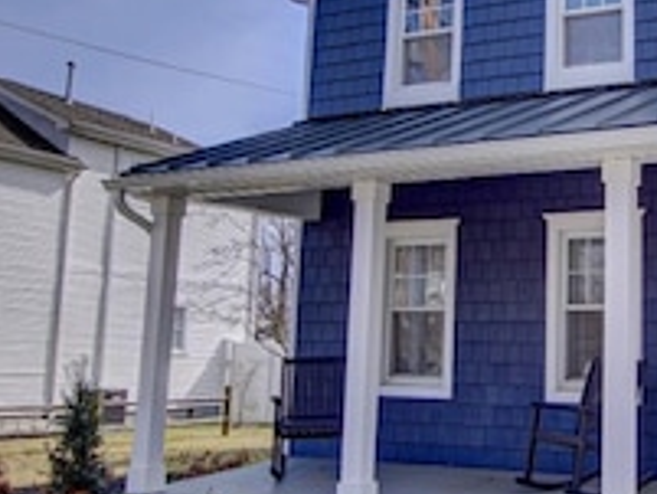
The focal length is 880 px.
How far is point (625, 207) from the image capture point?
18.6ft

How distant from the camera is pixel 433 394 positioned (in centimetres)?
881

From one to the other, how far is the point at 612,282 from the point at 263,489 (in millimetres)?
3997

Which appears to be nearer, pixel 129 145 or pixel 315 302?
pixel 315 302

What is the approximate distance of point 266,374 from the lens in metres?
21.6

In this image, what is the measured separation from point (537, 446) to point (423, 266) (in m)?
2.20

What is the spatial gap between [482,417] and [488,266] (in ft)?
4.69

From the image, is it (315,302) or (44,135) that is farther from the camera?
(44,135)

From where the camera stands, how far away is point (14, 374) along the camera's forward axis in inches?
732

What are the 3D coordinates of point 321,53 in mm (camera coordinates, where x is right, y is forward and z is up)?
(-4, 9991, 2141)

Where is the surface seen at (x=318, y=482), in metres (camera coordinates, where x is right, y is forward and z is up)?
(0.01, 8.51, -2.12)

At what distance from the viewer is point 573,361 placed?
7.94 meters

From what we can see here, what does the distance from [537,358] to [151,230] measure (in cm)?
362

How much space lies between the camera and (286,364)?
8.45 meters

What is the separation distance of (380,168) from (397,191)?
2272 mm

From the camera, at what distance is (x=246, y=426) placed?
2001cm

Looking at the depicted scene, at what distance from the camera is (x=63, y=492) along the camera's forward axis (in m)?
9.28

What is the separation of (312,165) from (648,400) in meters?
3.49

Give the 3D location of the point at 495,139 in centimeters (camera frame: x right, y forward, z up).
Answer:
(120, 623, 78)

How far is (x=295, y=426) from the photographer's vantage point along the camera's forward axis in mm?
8237
